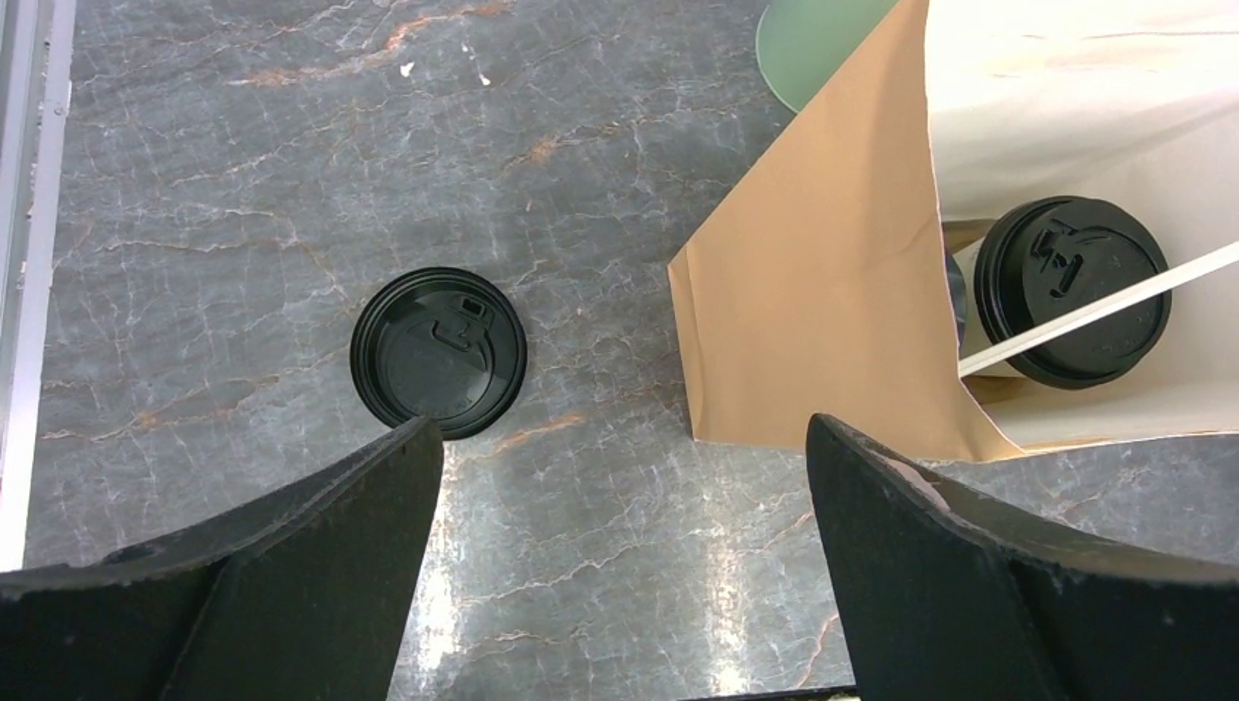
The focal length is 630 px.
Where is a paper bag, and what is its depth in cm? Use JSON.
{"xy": [814, 322], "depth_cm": 20.3}
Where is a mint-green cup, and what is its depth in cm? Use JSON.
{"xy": [811, 29], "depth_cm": 38.6}
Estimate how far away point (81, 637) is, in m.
0.05
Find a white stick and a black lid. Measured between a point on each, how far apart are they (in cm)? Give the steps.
White stick: at (1185, 270), depth: about 21.9 cm
Black lid: at (436, 354), depth: about 34.4 cm
Offset across the image: about 30.1 cm
Depth offset = 34.4 - 21.9 = 12.5 cm
Total distance = sqrt(offset across the image^2 + depth offset^2) = sqrt(30.1^2 + 12.5^2) = 32.6 cm
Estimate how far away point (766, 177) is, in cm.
22.7
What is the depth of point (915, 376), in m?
0.15
